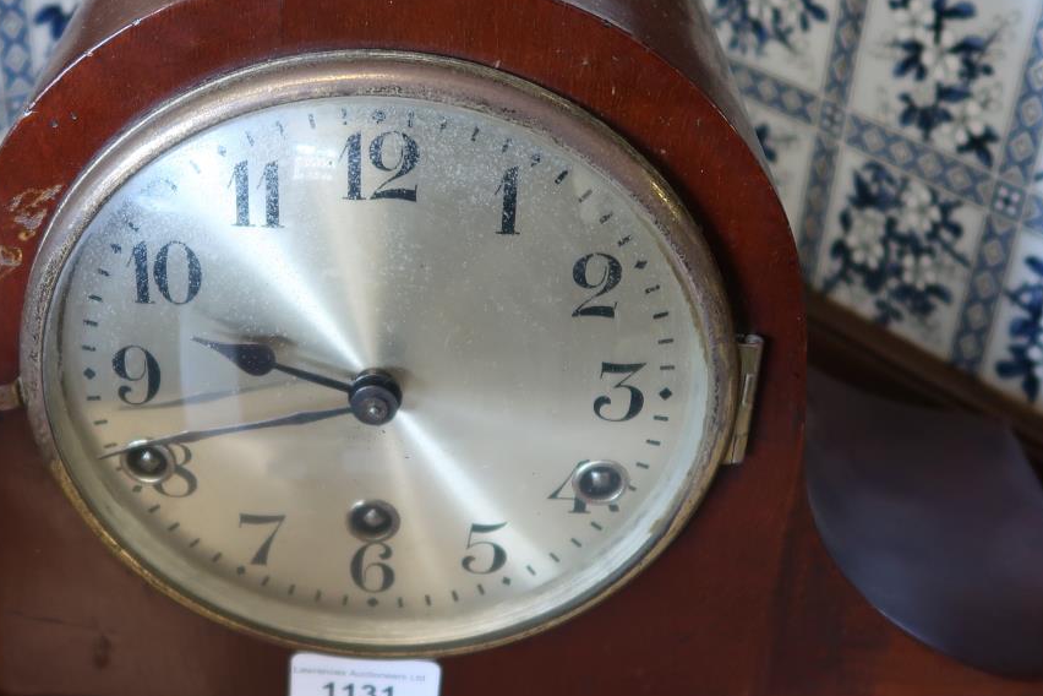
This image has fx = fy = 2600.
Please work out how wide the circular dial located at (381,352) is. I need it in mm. 190 millimeters.
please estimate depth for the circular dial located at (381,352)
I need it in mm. 702 millimeters.
